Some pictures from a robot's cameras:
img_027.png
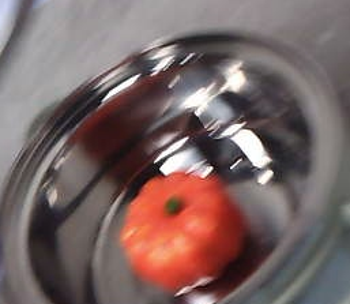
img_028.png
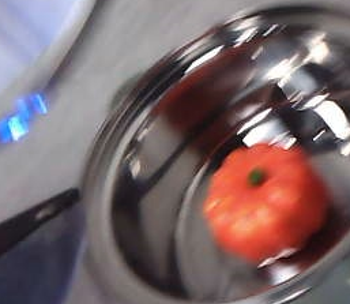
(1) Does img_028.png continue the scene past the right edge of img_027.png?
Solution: no
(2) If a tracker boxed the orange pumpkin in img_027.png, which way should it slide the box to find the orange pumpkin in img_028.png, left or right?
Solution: right
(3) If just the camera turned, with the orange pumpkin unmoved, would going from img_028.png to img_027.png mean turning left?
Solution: no
